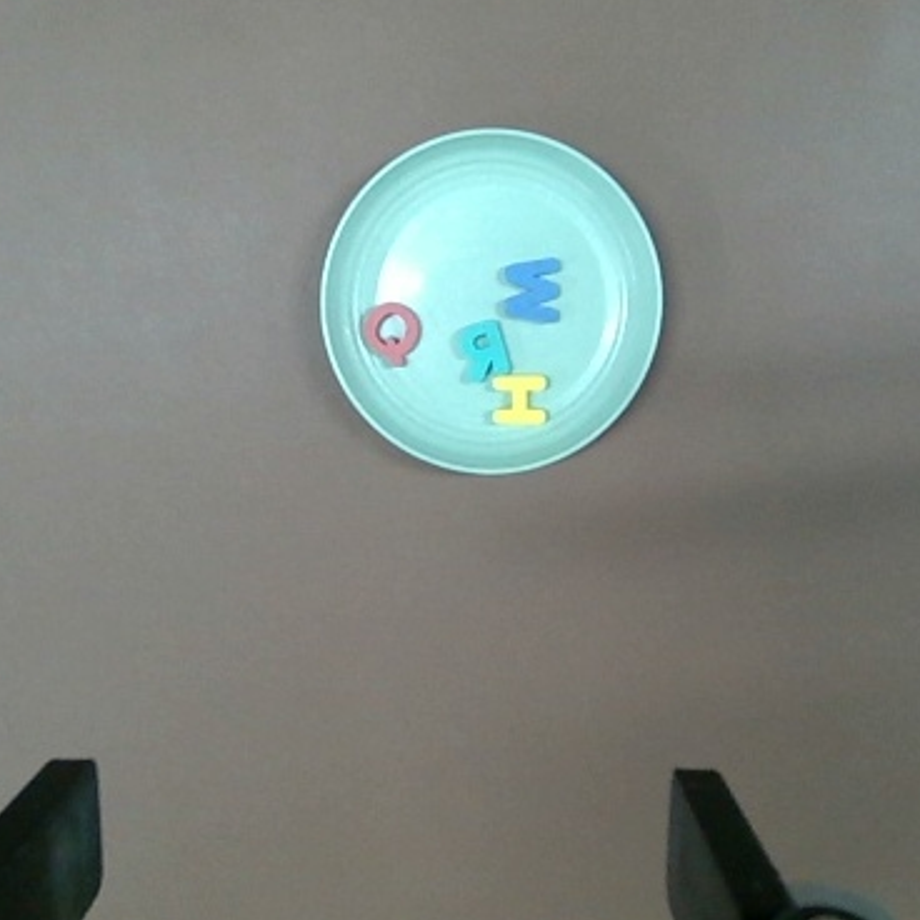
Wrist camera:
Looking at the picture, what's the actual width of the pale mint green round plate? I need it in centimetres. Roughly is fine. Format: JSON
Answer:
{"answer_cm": 20}
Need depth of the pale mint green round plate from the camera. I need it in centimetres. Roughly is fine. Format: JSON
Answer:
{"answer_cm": 57}
